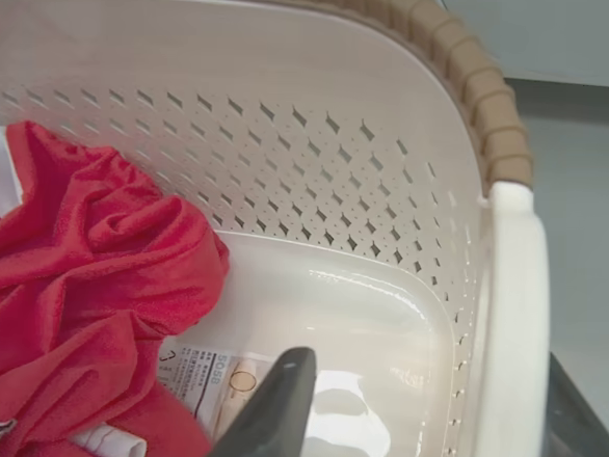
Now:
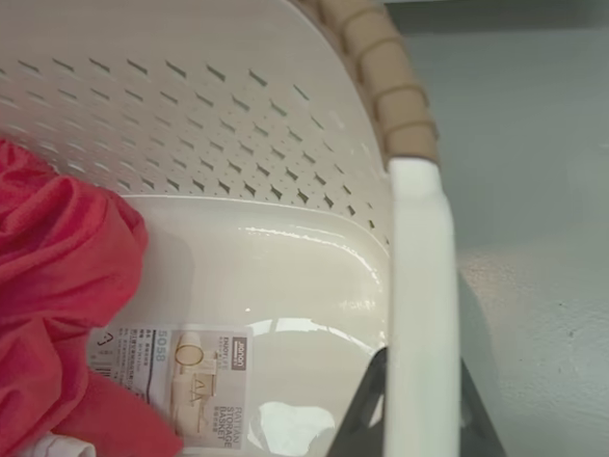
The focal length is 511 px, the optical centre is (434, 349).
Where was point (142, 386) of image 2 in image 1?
[193, 405]
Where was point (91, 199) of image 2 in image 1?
[194, 220]
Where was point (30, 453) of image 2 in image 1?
[86, 438]
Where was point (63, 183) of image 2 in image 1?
[175, 201]
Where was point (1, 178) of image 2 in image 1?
[120, 190]
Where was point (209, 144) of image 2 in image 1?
[305, 190]
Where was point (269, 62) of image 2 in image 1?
[381, 118]
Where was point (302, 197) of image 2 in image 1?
[375, 250]
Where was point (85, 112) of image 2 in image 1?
[207, 148]
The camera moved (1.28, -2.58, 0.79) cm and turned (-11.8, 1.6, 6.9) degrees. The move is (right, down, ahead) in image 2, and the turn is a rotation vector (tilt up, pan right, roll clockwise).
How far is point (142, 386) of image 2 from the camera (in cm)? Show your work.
Same point in image 1: (193, 405)
Lens distortion: small
Corrected for the turn = (193, 405) rotated by (11.8, -1.6, -6.9) degrees = (179, 329)
Disparity in y = 329 - 386 = -57 px
Pixels from centre = 329 - 349 = -20 px
Depth = (focal length * move down - pixels from centre * move ahead) / disparity = (511 * (-2.58) - (-20) * 0.79) / (-57) = (-1318.38 - (-15.8)) / (-57) = -1302.58 / (-57) = 22.9 cm
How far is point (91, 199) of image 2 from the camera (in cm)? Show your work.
Same point in image 1: (194, 220)
Lens distortion: small
Corrected for the turn = (194, 220) rotated by (11.8, -1.6, -6.9) degrees = (136, 132)
Disparity in y = 132 - 199 = -67 px
Pixels from centre = 132 - 349 = -217 px
Depth = (focal length * move down - pixels from centre * move ahead) / disparity = (511 * (-2.58) - (-217) * 0.79) / (-67) = (-1318.38 - (-171.43)) / (-67) = -1146.95 / (-67) = 17.1 cm
